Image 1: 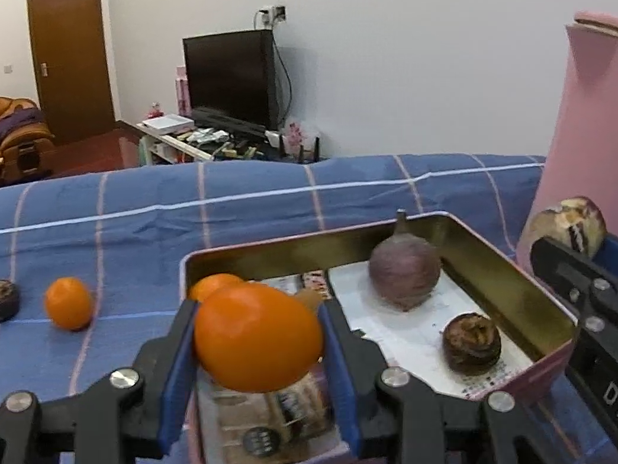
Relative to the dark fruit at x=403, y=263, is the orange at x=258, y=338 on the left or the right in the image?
left
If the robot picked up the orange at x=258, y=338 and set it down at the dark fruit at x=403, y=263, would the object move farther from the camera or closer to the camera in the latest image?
farther
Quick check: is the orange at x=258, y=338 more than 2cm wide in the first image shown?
yes
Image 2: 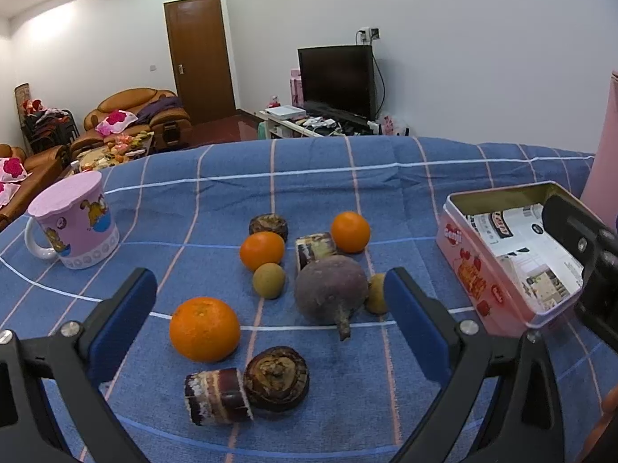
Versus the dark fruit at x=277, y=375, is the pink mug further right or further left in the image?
left
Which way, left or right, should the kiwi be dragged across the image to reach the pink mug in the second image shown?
left
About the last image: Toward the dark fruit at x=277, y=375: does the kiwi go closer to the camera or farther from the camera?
closer
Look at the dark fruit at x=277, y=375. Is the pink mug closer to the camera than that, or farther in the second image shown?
farther
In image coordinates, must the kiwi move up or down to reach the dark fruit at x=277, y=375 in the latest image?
down
